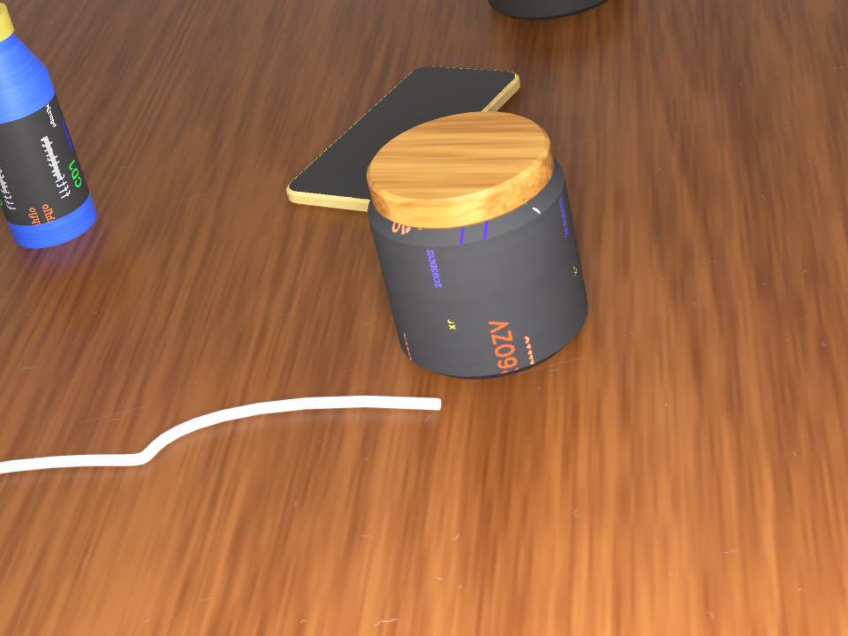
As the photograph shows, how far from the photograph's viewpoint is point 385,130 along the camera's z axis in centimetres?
102.9

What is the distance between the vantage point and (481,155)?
79.0 cm

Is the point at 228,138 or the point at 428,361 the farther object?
the point at 228,138

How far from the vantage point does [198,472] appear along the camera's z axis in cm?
79.9

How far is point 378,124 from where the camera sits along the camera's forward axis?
1.04m

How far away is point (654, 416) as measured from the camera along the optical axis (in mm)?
765

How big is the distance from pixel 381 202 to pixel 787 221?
21.5cm

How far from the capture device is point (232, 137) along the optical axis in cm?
108.2

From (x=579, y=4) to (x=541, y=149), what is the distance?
36.5cm

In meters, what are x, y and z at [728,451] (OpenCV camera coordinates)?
(0.124, 0.055, 0.735)

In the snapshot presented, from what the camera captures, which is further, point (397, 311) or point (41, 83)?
point (41, 83)

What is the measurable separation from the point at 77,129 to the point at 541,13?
0.30 metres

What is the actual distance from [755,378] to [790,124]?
22.8cm

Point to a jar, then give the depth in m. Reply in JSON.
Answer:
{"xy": [476, 245], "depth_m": 0.769}

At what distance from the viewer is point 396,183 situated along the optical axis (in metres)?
0.78

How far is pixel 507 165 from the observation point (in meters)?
0.78

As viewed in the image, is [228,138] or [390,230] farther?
[228,138]

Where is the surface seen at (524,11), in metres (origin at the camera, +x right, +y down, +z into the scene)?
(0.063, -0.193, 1.131)
